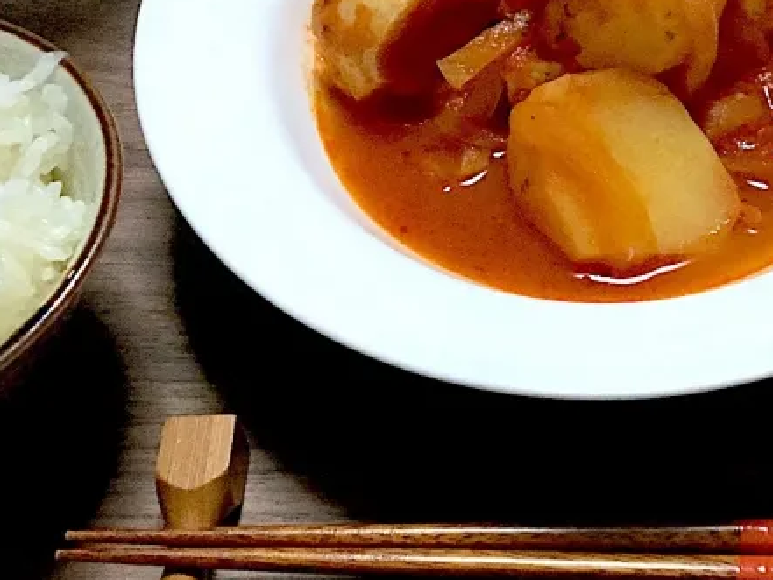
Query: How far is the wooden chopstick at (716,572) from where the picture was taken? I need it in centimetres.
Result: 34.5 centimetres
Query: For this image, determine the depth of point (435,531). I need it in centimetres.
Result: 35.1 centimetres
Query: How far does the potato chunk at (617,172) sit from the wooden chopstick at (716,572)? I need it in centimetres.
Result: 9.9 centimetres
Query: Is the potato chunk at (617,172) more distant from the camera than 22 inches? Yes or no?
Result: no
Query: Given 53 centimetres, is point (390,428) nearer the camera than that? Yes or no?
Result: yes
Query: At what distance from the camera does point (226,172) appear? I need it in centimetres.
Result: 38.2 centimetres
